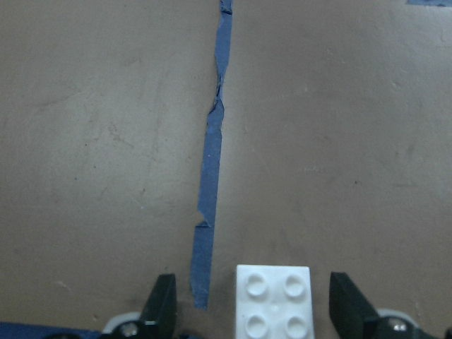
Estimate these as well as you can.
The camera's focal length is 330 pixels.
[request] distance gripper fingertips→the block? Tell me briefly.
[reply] About 2.5cm straight-line.
